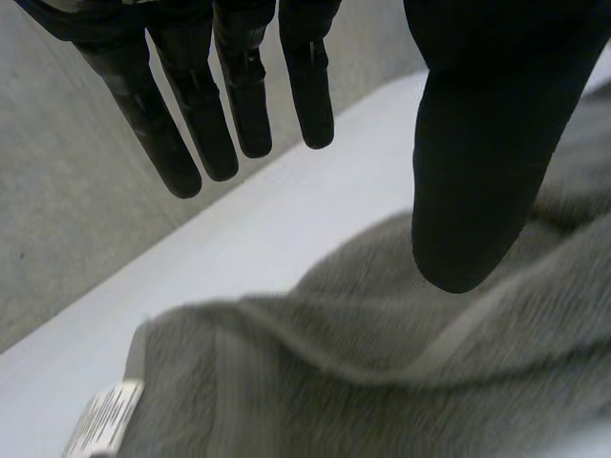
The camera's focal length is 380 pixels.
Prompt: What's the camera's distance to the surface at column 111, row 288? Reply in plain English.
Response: The surface at column 111, row 288 sits about 57.2 cm away.

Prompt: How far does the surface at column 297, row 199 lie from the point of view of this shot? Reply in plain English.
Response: 58.8 cm.

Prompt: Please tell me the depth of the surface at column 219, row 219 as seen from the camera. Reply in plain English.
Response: Its depth is about 63.6 cm.

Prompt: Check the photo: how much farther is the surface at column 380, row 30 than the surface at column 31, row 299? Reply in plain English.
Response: Close to 40.2 cm.

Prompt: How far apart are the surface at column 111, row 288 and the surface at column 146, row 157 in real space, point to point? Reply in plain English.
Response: 22.2 cm

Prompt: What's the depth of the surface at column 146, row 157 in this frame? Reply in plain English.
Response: About 63.0 cm.

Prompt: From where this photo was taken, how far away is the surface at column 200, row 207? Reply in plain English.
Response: About 69.3 cm from the camera.

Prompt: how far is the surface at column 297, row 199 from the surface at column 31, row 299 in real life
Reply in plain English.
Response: Roughly 42.1 cm.

